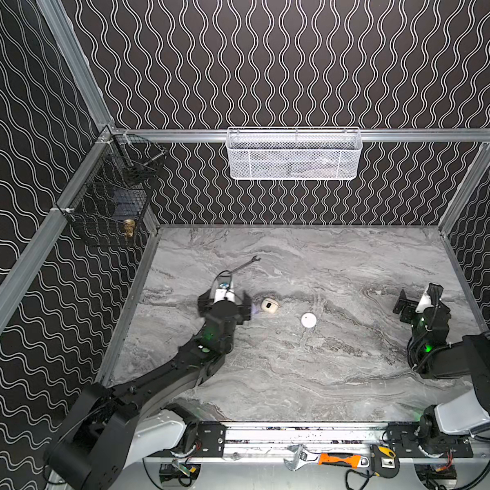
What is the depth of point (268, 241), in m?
1.188
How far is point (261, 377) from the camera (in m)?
0.863
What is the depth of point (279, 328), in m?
0.958
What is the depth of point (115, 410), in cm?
45.7
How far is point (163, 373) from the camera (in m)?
0.541
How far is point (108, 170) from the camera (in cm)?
96.4
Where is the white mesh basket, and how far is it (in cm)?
(271, 152), 61.1 cm
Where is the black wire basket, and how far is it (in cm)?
(110, 207), 95.7 cm
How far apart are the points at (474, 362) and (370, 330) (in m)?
0.447
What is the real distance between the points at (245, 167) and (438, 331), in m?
0.675
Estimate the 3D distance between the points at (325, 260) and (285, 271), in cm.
16.0
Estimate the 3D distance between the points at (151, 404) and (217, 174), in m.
0.810
